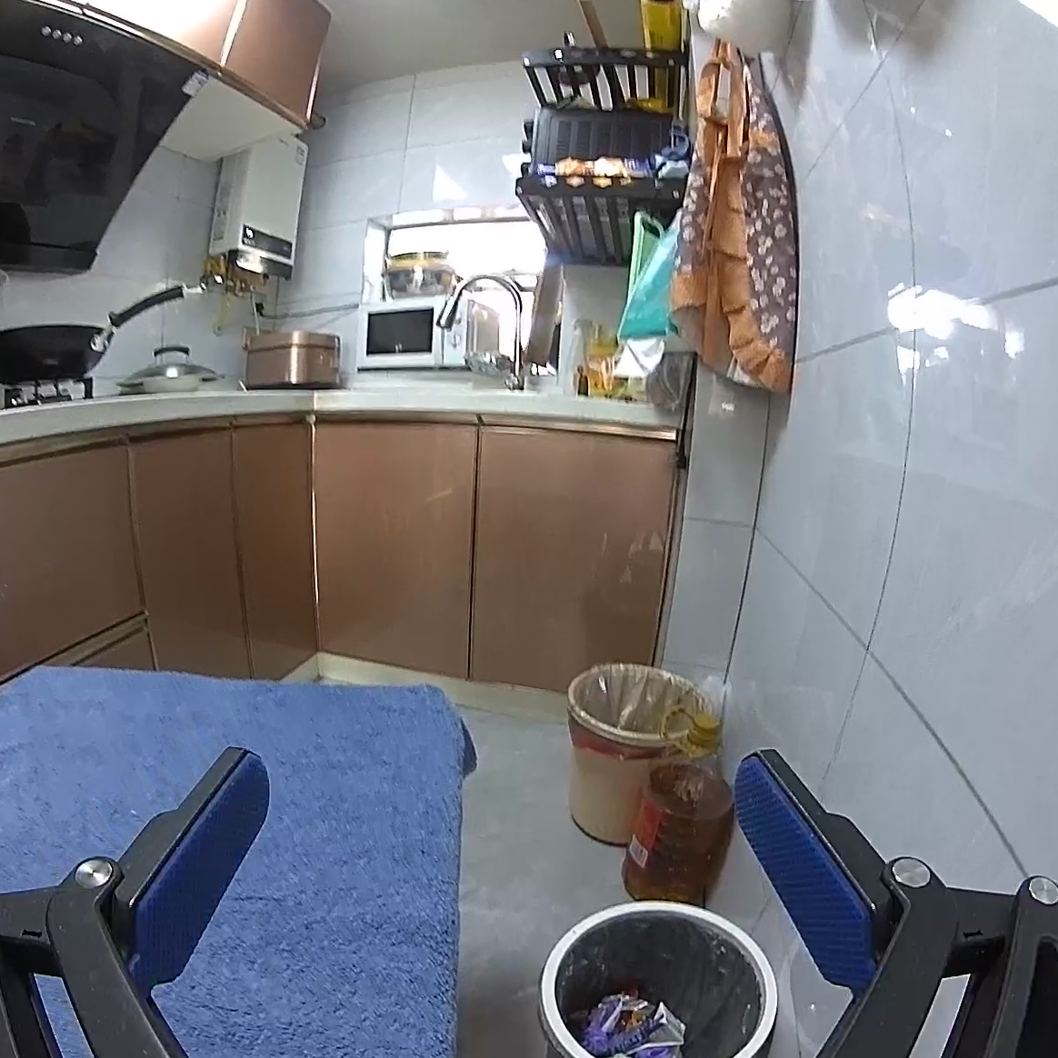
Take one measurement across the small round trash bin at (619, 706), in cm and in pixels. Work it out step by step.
Actual size ~ 33.4 cm
Edges: (570, 809), (659, 669)
Apparent size = sqrt((659 - 570)**2 + (809 - 669)**2) = 166 px
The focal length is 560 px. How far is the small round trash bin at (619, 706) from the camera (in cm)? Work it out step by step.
Depth = focal length * actual size / apparent size = 560 * 33.4 / 166 = 112.7 cm
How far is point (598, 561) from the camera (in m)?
1.271
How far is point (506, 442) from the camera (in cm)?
123.5
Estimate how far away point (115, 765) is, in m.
0.419
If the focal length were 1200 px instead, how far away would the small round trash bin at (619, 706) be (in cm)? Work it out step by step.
Depth = focal length * actual size / apparent size = 1200 * 33.4 / 166 = 241.4 cm
